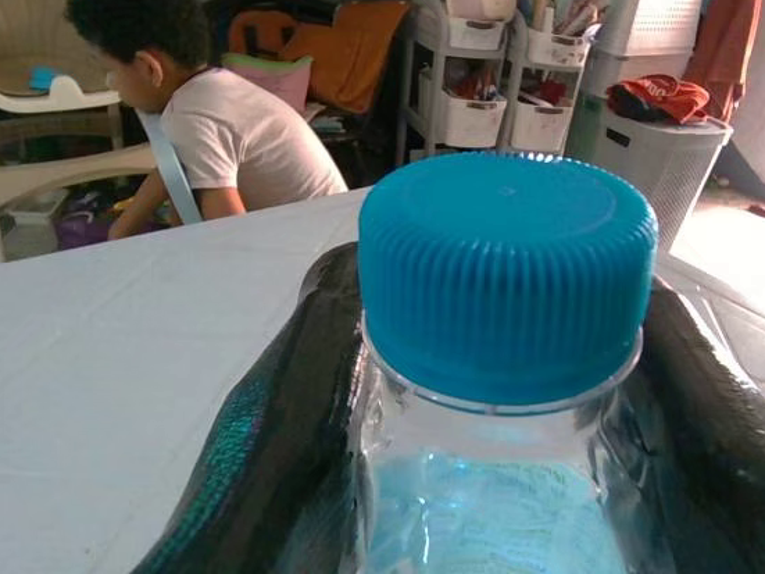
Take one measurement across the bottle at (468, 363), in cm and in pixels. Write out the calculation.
Physical span ≈ 3.0 cm
Edge pixels: (375, 363), (635, 363)
Span in the image = 635 − 375 = 260 px
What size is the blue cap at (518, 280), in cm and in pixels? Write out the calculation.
Physical span ≈ 3.3 cm
Edge pixels: (360, 269), (648, 290)
Span in the image = √((648 − 360)² + (290 − 269)²) = 289 px
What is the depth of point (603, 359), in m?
0.061
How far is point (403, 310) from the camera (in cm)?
6.0
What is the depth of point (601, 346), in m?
0.060
